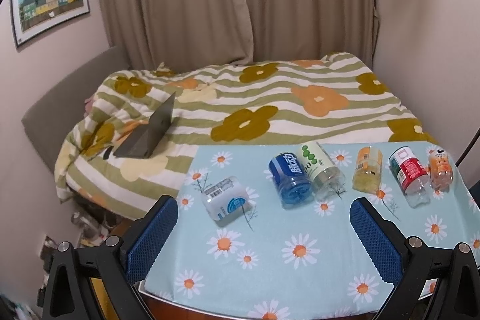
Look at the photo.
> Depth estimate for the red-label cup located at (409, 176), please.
Around 33.9cm.
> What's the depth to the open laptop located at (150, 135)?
I'd say 74.1cm.
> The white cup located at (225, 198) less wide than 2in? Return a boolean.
False
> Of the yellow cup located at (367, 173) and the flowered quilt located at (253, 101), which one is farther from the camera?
The flowered quilt is further away.
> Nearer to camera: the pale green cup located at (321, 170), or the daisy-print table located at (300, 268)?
That would be the daisy-print table.
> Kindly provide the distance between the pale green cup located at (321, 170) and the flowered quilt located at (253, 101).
Best guess: 72.4cm.
